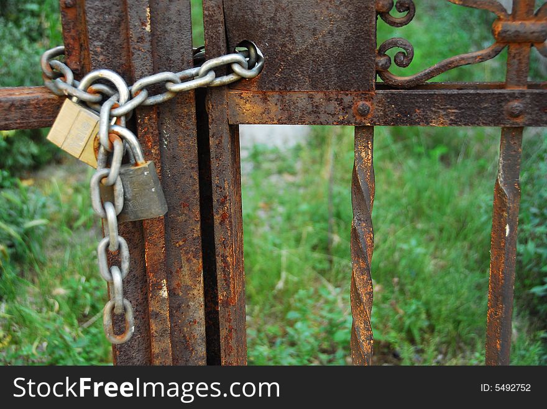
The estimated depth of the padlock shackle seen at (108, 77) from the camera is 84.3 cm.
The estimated depth of the spot at pixel (151, 200) from the camera is 83.3 cm.
The estimated depth of the brass padlock seen at (83, 120) from the camera is 84.4 cm.
The estimated depth of the spot at pixel (497, 277) from the camera is 89.8 cm.
The estimated depth of the rusty vertical bar seen at (361, 246) from the camera is 91.9 cm.
